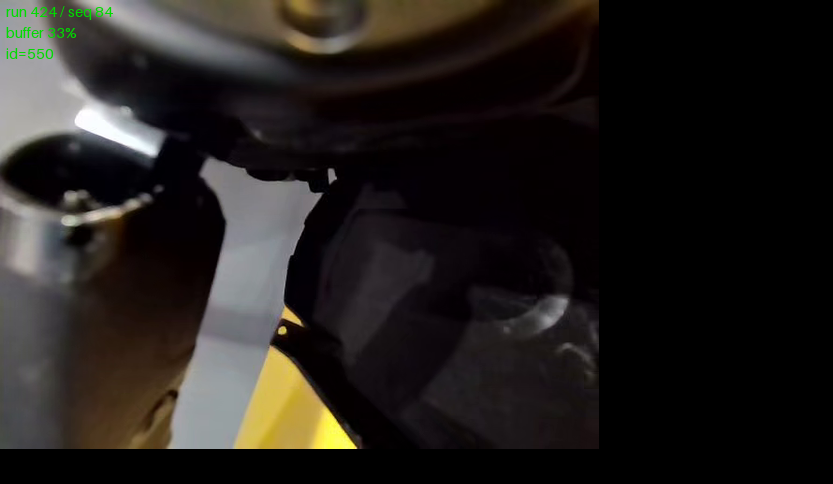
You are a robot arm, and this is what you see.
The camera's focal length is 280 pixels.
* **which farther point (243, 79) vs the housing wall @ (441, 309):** the housing wall @ (441, 309)
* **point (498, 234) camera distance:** 8.5 centimetres
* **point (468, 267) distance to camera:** 8.8 centimetres
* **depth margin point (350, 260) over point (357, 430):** 3.5 centimetres
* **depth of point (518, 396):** 7.1 centimetres
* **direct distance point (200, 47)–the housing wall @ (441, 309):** 9.3 centimetres
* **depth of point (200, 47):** 3.9 centimetres
